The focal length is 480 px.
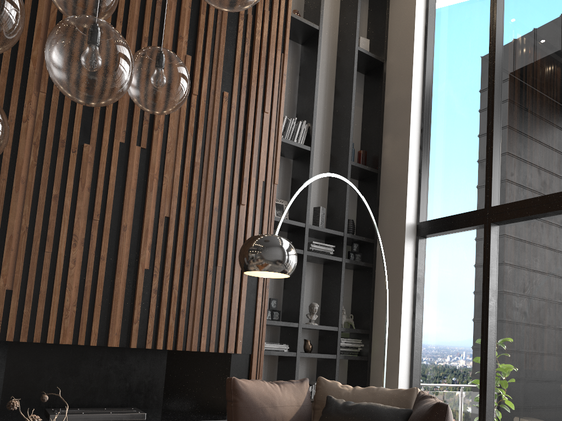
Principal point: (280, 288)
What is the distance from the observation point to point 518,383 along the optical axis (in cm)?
413

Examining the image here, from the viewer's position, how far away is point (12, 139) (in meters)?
3.39

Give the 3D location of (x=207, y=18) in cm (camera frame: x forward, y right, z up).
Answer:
(428, -65, 241)

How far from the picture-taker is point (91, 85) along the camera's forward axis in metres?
1.32

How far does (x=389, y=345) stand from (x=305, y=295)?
105cm

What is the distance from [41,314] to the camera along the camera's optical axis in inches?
135

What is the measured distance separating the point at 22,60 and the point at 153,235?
1.53 metres

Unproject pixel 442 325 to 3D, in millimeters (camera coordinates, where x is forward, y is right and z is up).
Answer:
(4866, 1637, -372)

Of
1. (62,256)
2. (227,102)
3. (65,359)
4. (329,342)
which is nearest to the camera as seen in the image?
(62,256)

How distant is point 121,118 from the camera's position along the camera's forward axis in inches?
149

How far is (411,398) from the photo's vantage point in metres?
3.25

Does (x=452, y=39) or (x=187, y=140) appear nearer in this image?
(x=187, y=140)

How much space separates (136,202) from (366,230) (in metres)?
2.74

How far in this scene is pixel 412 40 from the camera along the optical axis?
534cm

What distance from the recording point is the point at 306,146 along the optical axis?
498 centimetres

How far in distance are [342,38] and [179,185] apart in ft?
10.1

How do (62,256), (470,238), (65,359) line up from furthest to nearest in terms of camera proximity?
(470,238)
(65,359)
(62,256)

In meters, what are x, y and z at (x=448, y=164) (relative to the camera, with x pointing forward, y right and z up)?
(5.06, 1.76, 1.31)

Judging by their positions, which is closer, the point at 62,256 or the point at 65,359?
the point at 62,256

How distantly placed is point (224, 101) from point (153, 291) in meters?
1.83

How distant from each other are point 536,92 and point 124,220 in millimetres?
3760

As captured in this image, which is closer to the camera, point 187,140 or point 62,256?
point 62,256

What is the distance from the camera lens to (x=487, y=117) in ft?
15.1
